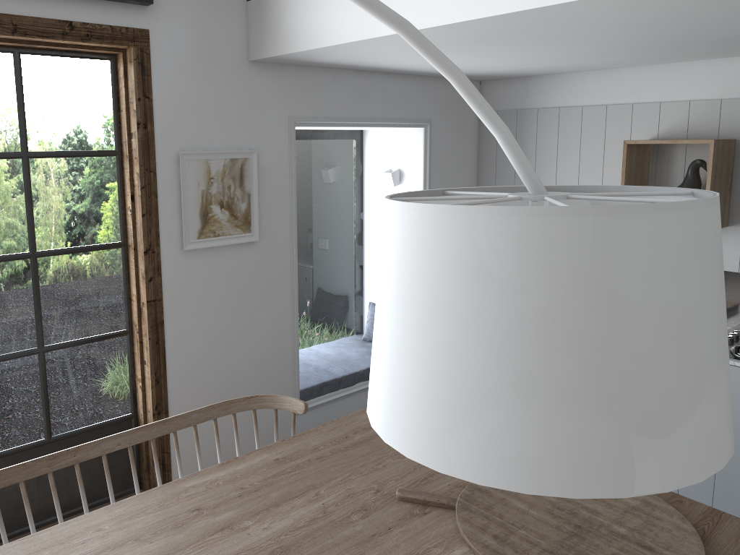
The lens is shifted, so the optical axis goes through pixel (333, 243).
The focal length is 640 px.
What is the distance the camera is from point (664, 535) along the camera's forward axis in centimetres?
159

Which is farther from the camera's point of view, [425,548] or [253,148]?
[253,148]

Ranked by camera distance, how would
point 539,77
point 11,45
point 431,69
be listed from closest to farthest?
1. point 11,45
2. point 431,69
3. point 539,77

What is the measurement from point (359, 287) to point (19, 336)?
8.16ft

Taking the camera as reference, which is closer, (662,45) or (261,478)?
(261,478)

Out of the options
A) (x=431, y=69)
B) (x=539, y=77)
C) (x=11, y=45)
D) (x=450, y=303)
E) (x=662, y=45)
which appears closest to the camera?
(x=450, y=303)

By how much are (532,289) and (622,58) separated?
3.11 m

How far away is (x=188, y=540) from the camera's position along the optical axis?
5.33ft

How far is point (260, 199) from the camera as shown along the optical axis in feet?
11.0

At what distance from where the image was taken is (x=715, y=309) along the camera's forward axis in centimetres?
68

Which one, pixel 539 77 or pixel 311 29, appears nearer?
pixel 311 29

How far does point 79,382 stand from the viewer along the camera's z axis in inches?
118

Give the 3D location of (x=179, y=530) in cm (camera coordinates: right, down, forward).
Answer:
(-40, 75, 166)

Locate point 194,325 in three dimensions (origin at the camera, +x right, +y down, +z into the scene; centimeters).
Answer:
(-69, 41, 318)

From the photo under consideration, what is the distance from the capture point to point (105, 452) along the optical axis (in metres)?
2.05

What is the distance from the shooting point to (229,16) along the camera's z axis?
10.2 ft

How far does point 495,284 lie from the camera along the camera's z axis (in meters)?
0.65

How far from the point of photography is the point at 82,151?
287cm

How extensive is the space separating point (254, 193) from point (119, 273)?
78cm

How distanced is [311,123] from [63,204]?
1364 mm

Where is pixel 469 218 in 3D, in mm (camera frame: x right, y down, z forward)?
(141, -26, 664)

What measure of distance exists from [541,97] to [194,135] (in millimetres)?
2293

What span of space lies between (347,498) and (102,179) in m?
1.89
